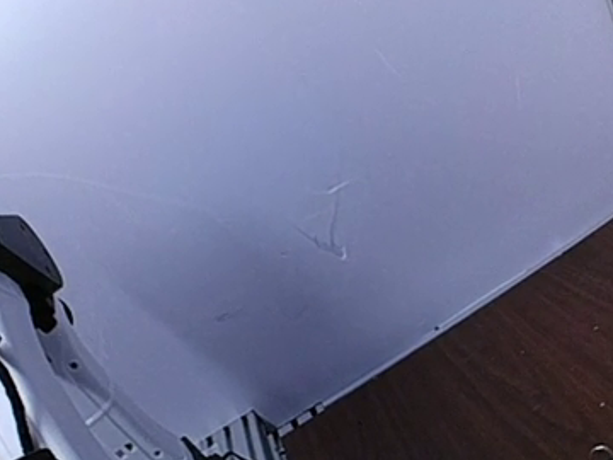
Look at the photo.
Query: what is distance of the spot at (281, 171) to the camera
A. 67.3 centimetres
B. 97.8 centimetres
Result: A
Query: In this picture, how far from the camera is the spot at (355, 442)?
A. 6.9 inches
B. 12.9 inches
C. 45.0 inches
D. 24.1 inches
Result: D
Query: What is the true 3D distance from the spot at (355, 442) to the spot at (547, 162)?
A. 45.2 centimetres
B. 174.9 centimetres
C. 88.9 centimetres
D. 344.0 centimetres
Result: A
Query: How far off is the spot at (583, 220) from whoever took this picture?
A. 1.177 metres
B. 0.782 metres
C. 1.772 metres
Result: B
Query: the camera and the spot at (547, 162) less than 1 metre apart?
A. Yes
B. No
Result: A
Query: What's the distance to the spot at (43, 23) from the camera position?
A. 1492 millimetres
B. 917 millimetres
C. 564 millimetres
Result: C
